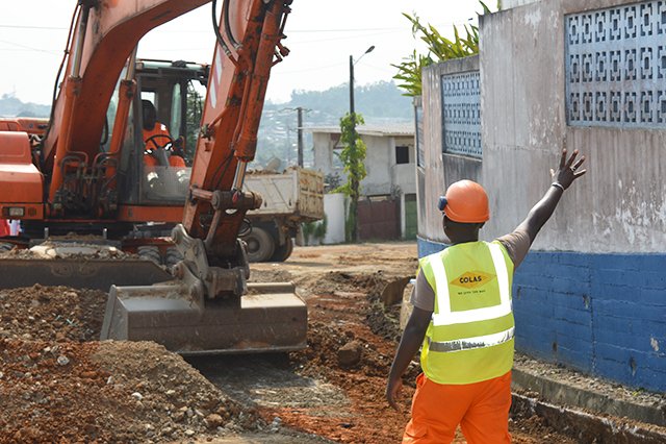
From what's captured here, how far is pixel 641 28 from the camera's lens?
8.05 meters

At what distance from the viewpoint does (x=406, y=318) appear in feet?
38.8

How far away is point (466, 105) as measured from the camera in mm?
11289

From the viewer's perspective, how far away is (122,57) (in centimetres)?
1151

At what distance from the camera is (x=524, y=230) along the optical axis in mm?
5891

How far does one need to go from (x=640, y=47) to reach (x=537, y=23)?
1.43 metres

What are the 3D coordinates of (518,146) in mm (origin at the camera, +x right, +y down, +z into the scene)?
(1595, -648, 9703)

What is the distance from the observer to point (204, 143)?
9258mm

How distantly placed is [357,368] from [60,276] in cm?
301

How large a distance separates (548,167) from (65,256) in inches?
188

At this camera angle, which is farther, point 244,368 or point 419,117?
point 419,117

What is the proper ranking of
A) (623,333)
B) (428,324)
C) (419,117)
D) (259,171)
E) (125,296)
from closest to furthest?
(428,324)
(623,333)
(125,296)
(419,117)
(259,171)

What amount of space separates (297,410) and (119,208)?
4.69m

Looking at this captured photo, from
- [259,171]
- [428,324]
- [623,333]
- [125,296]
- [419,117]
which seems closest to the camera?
[428,324]

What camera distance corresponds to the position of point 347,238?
42844 millimetres

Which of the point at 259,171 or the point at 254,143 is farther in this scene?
the point at 259,171

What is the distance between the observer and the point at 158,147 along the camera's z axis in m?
13.2

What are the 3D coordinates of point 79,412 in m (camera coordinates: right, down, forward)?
(-1.64, 1.23, 7.29)

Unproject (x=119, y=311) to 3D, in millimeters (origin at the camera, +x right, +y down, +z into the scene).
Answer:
(-1796, 747, 9492)

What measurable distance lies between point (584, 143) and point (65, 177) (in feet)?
19.8

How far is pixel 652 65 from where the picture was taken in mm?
7953

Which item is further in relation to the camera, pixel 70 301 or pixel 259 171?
pixel 259 171

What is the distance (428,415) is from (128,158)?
25.7ft
